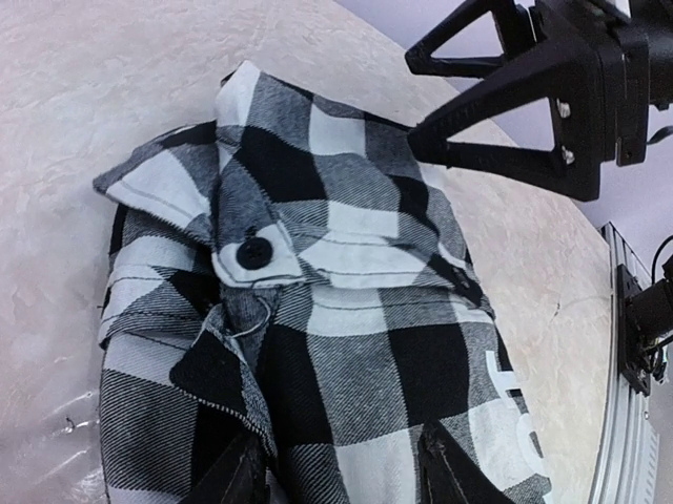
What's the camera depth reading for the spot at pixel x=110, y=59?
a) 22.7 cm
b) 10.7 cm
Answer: a
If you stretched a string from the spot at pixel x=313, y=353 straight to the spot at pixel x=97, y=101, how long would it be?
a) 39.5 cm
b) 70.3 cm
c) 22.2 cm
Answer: c
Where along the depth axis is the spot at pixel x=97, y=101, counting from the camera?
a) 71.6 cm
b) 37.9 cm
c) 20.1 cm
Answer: c
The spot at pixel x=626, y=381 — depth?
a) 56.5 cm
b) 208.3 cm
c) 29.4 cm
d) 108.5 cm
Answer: c
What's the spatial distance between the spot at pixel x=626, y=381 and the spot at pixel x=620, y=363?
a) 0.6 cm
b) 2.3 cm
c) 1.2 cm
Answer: b
